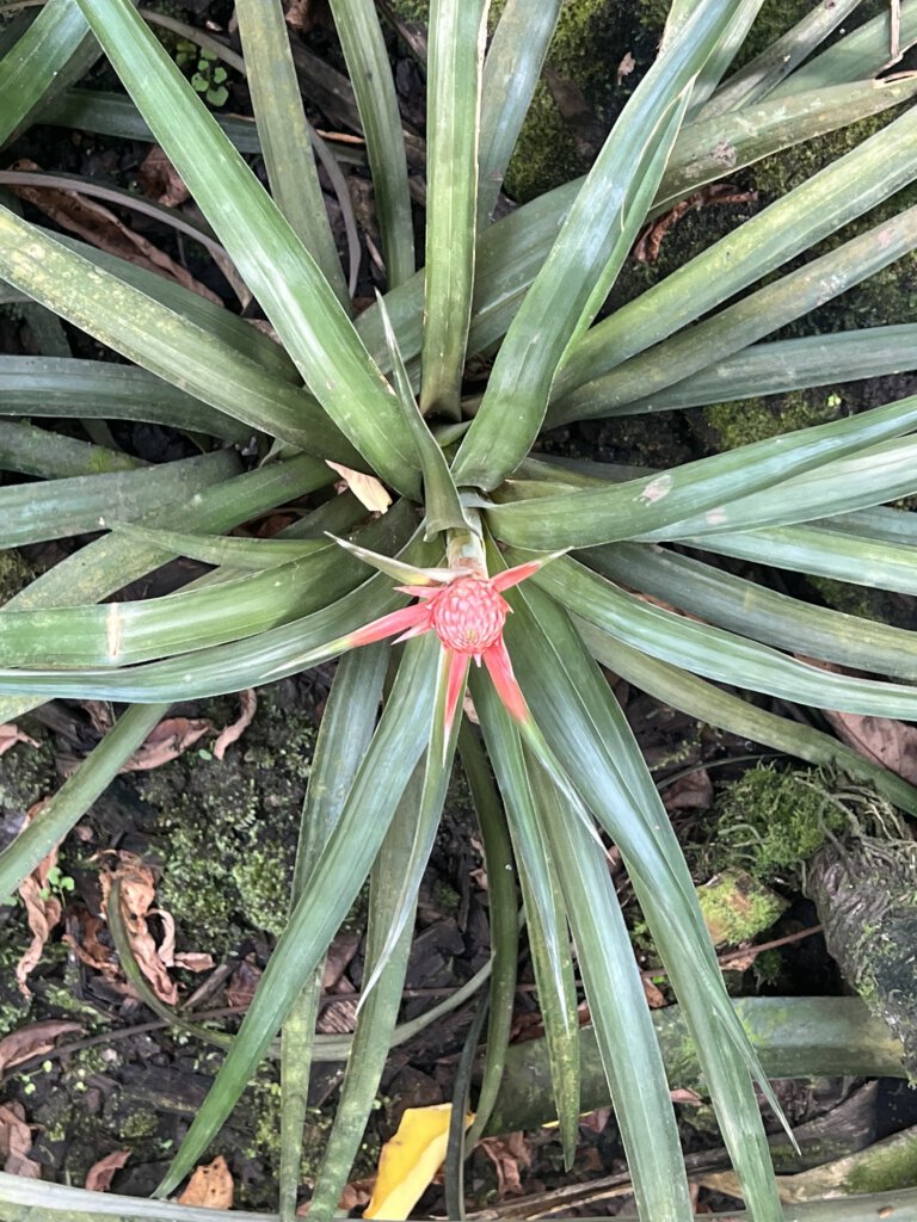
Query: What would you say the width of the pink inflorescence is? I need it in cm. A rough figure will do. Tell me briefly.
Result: Approximately 5 cm.
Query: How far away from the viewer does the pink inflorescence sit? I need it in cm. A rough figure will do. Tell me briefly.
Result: Estimated at 72 cm.
